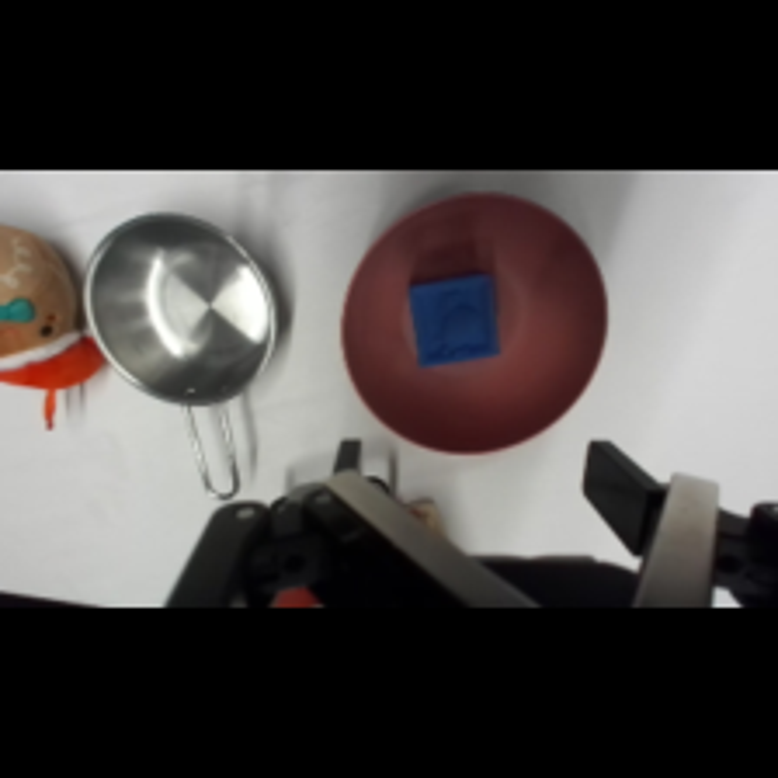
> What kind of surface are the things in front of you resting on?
They are resting on a flat white surface that looks like it's covered with cloth.
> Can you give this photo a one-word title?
Cookware
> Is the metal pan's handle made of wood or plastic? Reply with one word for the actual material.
Metal
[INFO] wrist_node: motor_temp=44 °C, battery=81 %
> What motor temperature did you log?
The logged motor temperature is 44 °C.
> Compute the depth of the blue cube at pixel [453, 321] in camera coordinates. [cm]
29.7
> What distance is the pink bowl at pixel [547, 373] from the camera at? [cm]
31.4
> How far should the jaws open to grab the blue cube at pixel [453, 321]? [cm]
5.6
